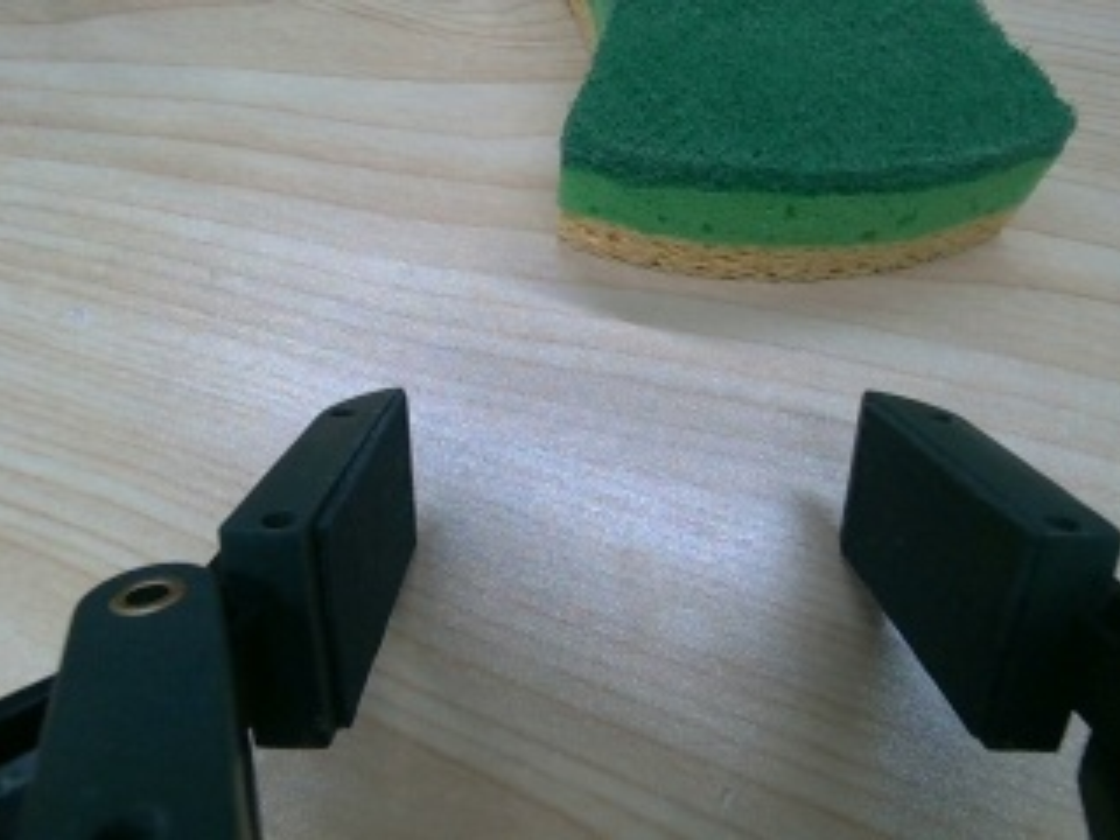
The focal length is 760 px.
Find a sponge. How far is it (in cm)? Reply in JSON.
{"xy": [806, 134], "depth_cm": 11.1}
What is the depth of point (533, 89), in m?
0.155
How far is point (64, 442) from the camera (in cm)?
11.6
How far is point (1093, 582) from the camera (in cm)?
6.4
